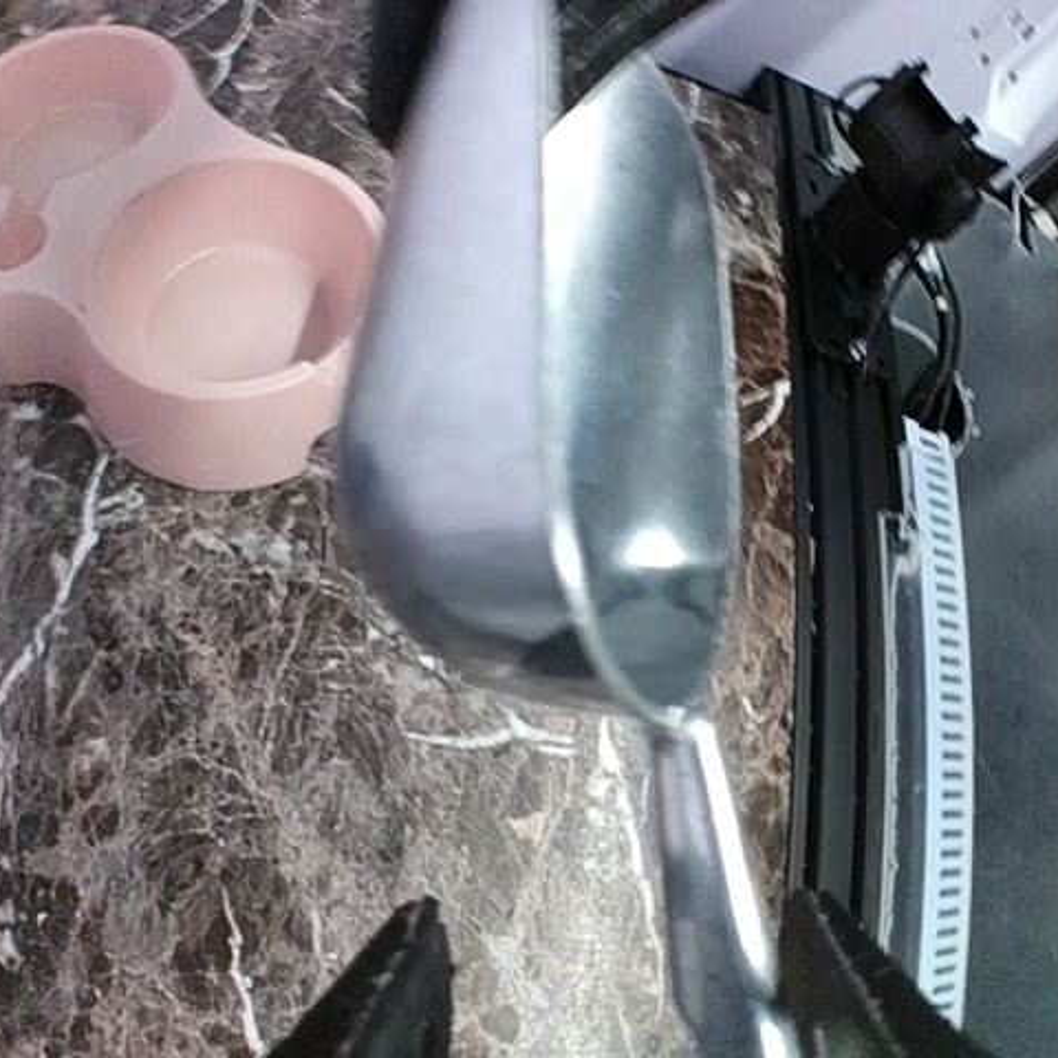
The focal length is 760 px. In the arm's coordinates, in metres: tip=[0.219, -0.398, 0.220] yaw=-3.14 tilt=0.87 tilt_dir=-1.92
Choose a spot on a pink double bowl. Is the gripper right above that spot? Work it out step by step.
Pink double bowl: at (166, 265)
Spot straight below the gripper: (620, 933)
Offset right in the picture: about -0.144 m
Offset up in the picture: about 0.244 m
Picture right, in the arm's axes = (cos(yaw), sin(yaw)) = (cos(-3.14), sin(-3.14)) = (-1.000, -0.002)
Picture up, in the arm's axes = (-sin(yaw), cos(yaw)) = (0.002, -1.000)
Move = offset right * picture right + offset up * picture up = -0.144 * (-1.000, -0.002) + 0.244 * (0.002, -1.000) = (0.144, -0.244) m
Target = tip + move = (0.219, -0.398) + (0.144, -0.244) = (0.363, -0.642) m
Length of the move = sqrt(0.144^2 + (-0.244)^2) = 0.283 m
Lined up (within 0.02 m)? 0.283 >= 0.02, so no
